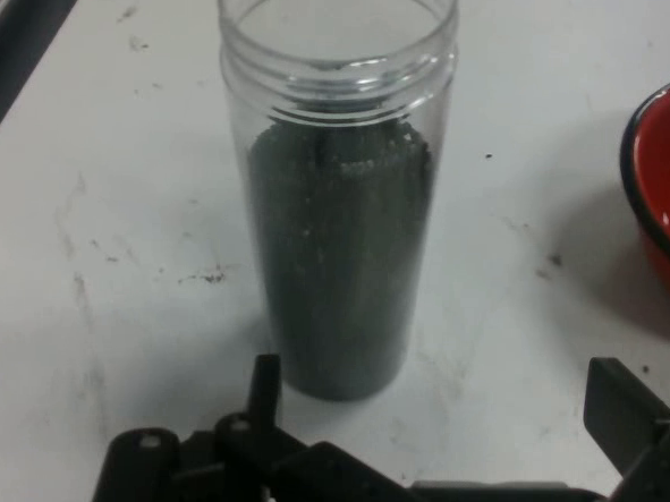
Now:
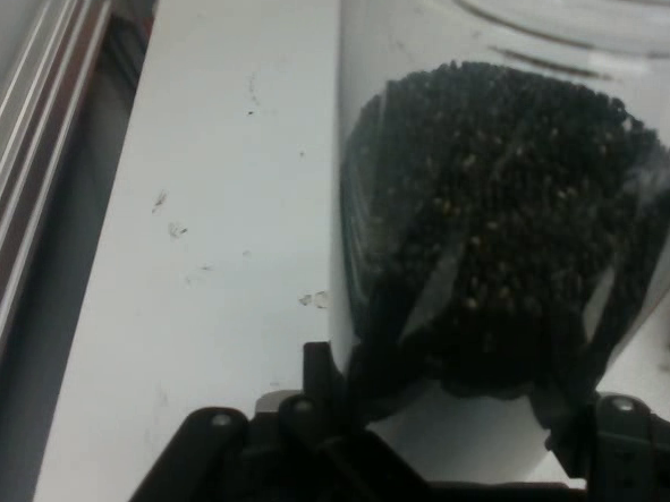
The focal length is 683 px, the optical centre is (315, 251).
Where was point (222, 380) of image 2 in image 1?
[143, 185]
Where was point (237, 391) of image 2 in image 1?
[155, 198]
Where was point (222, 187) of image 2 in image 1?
[194, 19]
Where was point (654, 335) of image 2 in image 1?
[542, 246]
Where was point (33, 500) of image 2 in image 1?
out of view
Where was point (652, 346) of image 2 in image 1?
[537, 254]
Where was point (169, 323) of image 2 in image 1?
[106, 123]
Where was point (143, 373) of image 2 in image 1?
[68, 159]
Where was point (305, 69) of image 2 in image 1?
out of view
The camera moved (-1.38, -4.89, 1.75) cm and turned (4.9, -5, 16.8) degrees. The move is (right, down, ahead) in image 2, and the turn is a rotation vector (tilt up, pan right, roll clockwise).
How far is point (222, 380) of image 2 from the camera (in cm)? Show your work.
In image 1: (143, 185)
Lens distortion: small
Corrected for the turn = (143, 185) rotated by (-4.9, 5, -16.8) degrees = (202, 286)
Shift in y = 286 − 380 = -94 px
Pixels from centre = 286 − 251 = 35 px
Depth = (focal length × move down − pixels from centre × move ahead) ÷ shift = (683 × (-4.89) − 35 × 1.75) ÷ (-94) = (-3339.87 − 61.25) ÷ (-94) = -3401.12 ÷ (-94) = 36.2 cm
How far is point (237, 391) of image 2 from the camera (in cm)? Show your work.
In image 1: (155, 198)
Lens distortion: small
Corrected for the turn = (155, 198) rotated by (-4.9, 5, -16.8) degrees = (216, 295)
Shift in y = 295 − 391 = -96 px
Pixels from centre = 295 − 251 = 44 px
Depth = (focal length × move down − pixels from centre × move ahead) ÷ shift = (683 × (-4.89) − 44 × 1.75) ÷ (-96) = (-3339.87 − 77) ÷ (-96) = -3416.87 ÷ (-96) = 35.6 cm
